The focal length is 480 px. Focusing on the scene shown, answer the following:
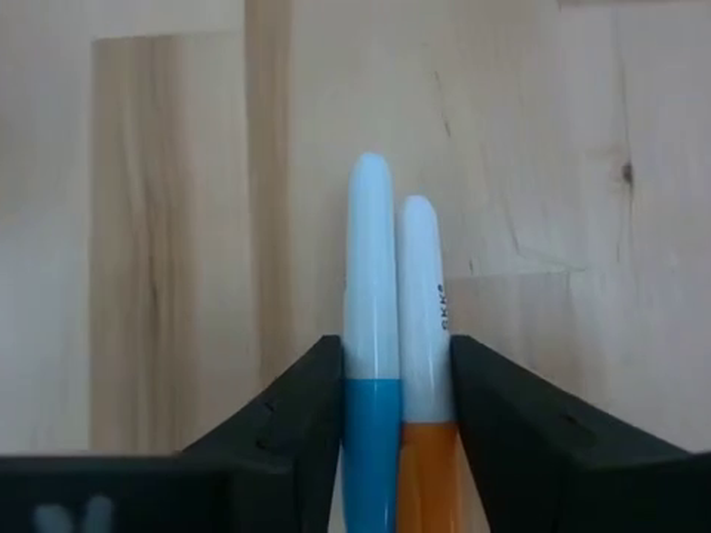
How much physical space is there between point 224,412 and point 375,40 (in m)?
0.106

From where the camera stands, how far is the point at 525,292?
12.2cm

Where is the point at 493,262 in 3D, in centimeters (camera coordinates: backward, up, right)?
(-12.3, 0.1, 3.5)

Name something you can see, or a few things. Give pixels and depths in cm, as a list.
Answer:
- blue barrel (371, 282): 10.2 cm
- orange barrel (421, 296): 10.3 cm

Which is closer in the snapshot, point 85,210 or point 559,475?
point 559,475

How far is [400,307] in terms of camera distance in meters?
0.103

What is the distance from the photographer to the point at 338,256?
123 mm

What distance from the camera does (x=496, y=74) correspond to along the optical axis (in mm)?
129

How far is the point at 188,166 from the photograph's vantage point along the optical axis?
12.7cm

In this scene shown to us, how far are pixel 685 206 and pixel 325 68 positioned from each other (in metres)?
0.101

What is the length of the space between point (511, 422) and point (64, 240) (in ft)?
0.384

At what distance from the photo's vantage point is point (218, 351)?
121 mm

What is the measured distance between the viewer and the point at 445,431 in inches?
3.69

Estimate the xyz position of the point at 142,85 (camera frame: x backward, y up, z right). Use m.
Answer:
(-0.130, 0.050, -0.058)

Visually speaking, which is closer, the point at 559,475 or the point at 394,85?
the point at 559,475

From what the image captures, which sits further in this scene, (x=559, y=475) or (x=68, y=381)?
(x=68, y=381)

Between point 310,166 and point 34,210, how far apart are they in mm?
74

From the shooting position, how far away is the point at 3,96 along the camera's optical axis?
0.428 ft
